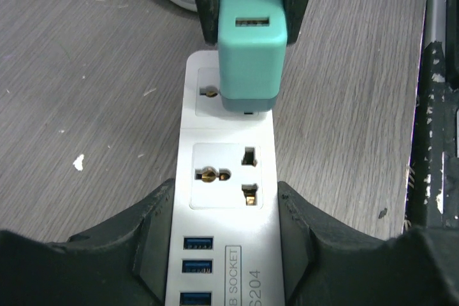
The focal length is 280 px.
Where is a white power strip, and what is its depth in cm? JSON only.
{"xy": [225, 261], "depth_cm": 11.6}
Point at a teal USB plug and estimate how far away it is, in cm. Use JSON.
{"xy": [251, 35], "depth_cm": 9.9}
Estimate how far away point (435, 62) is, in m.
0.204
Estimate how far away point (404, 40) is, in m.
0.216
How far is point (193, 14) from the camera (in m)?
0.225
